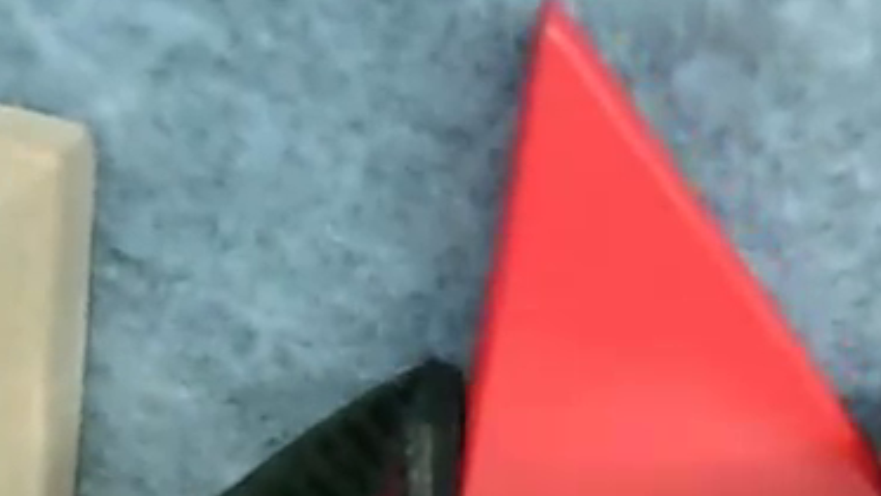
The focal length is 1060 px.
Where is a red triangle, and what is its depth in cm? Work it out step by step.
Location: (669, 461)
Edges: (474, 378), (869, 452)
Size in the image = √((869 - 474)² + (452 - 378)²) = 402 px
Real size ≈ 4.2 cm
Depth = focal length · real size / size in the image = 1060 · 4.2 / 402 = 11.1 cm
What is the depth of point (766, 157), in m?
0.10
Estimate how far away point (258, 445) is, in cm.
12.2
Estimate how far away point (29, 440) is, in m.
0.11
